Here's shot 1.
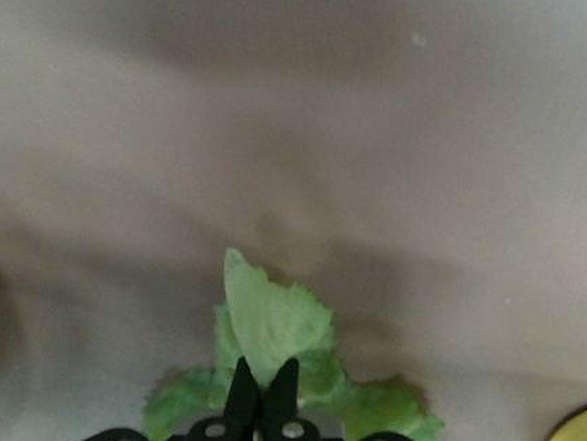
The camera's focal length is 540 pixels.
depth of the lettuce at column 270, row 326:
16 cm
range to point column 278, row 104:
14 cm
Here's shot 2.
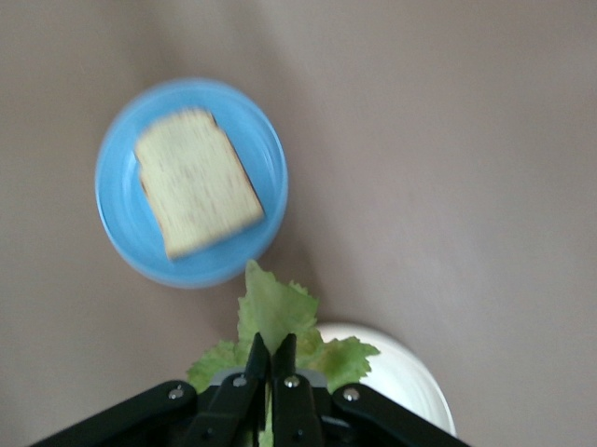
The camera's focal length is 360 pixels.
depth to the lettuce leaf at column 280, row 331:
15 cm
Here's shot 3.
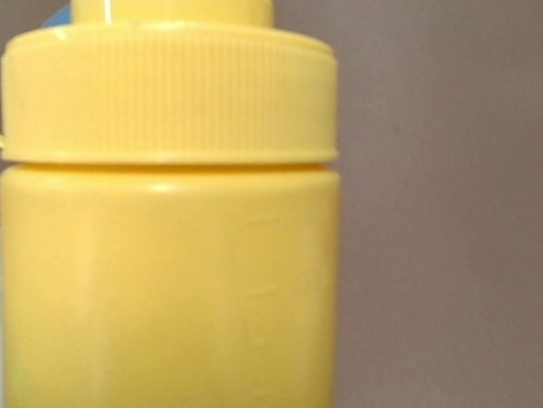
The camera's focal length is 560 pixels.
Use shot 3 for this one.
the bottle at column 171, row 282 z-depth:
8 cm
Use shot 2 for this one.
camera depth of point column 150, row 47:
38 cm
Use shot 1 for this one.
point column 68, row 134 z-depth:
15 cm
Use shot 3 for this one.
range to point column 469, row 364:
35 cm
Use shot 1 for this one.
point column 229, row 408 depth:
13 cm
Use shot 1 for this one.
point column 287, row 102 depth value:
14 cm
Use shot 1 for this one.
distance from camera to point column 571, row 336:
17 cm
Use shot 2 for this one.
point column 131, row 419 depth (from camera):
10 cm
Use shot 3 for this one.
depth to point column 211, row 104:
8 cm
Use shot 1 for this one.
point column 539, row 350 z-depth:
18 cm
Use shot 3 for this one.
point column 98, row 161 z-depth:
8 cm
